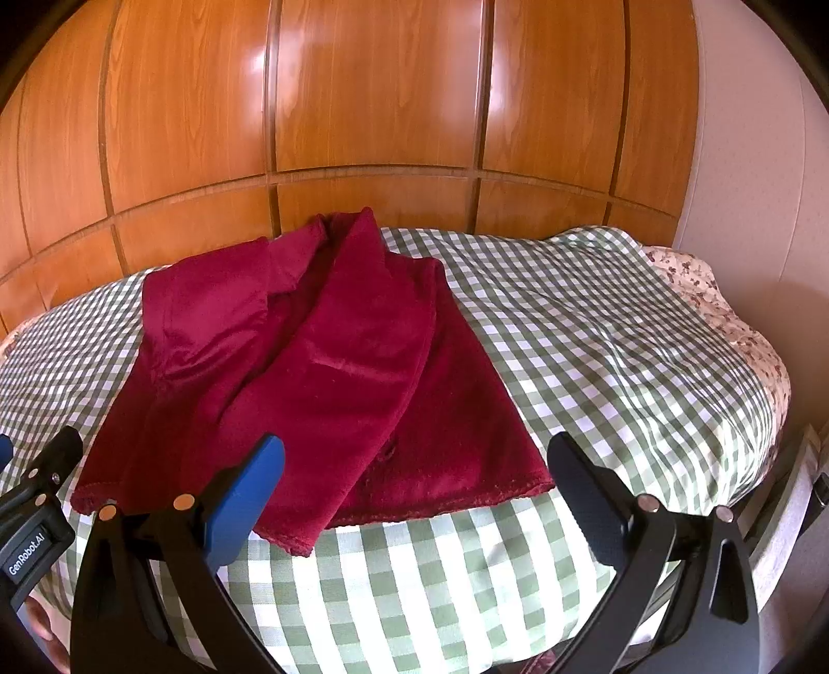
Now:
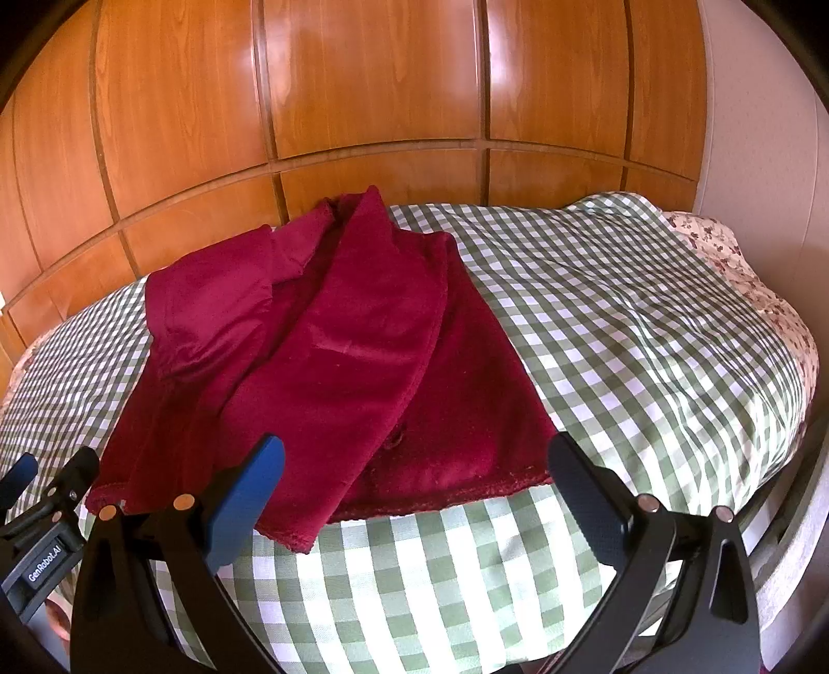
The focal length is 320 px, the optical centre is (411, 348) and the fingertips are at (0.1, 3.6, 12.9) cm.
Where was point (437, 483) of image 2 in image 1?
[428, 493]
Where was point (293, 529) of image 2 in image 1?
[295, 533]
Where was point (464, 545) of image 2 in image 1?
[453, 551]
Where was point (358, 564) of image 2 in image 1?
[353, 568]
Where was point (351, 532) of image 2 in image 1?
[346, 538]
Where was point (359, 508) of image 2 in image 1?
[356, 515]
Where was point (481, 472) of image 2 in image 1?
[469, 484]
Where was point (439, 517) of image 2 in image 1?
[428, 525]
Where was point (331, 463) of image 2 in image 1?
[329, 472]
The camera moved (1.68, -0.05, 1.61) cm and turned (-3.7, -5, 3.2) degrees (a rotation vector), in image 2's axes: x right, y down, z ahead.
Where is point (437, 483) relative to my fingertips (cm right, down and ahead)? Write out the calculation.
Same point in image 1: (428, 493)
Lens distortion: small
With the camera's turn undone = (428, 493) rotated by (3.7, 5, -3.2) degrees = (463, 468)
Shift in x = 463 - 437 = 26 px
Pixels from centre = 463 - 411 = 52 px
Depth = (focal length × move right - pixels from centre × move ahead) / shift = (320 × 1.68 - 52 × 1.61) / 26 = (537.6 - 83.72) / 26 = 453.88 / 26 = 17.5 cm
Right of the camera ≈ 1.5 cm
Down from the camera ≈ 7.9 cm
Offset = (right, down, depth) - fingertips = (1.5, 7.9, 17.5) - (0.1, 3.6, 12.9) = (1.4, 4.3, 4.6) cm
Between the fingers? no
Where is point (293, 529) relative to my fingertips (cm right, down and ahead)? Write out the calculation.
Same point in image 1: (295, 533)
Lens distortion: large, but it has little effect on this depth
With the camera's turn undone = (295, 533) rotated by (3.7, 5, -3.2) degrees = (338, 507)
Shift in x = 338 - 293 = 45 px
Pixels from centre = 338 - 411 = -73 px
Depth = (focal length × move right - pixels from centre × move ahead) / shift = (320 × 1.68 - (-73) × 1.61) / 45 = (537.6 - (-117.53)) / 45 = 655.13 / 45 = 14.6 cm
Right of the camera ≈ -6.5 cm
Down from the camera ≈ 9.9 cm
Offset = (right, down, depth) - fingertips = (-6.5, 9.9, 14.6) - (0.1, 3.6, 12.9) = (-6.6, 6.3, 1.7) cm
Between the fingers? no
